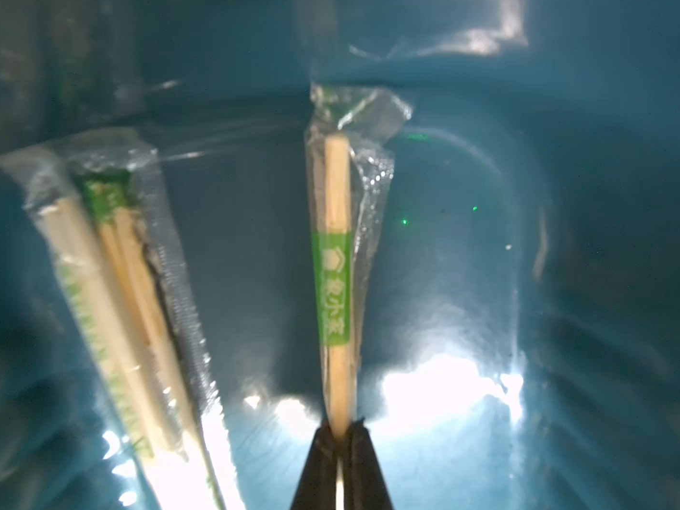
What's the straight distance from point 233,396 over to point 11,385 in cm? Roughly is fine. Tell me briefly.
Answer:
distance from point 233,396 to point 11,385 is roughly 5 centimetres
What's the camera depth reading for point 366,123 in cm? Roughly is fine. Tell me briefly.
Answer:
The estimated depth of point 366,123 from the camera is 8 centimetres.
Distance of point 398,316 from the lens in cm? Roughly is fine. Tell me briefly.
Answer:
The estimated depth of point 398,316 from the camera is 9 centimetres.
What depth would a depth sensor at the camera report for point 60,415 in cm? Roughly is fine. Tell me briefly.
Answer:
Point 60,415 appears at a camera distance of 9 centimetres.
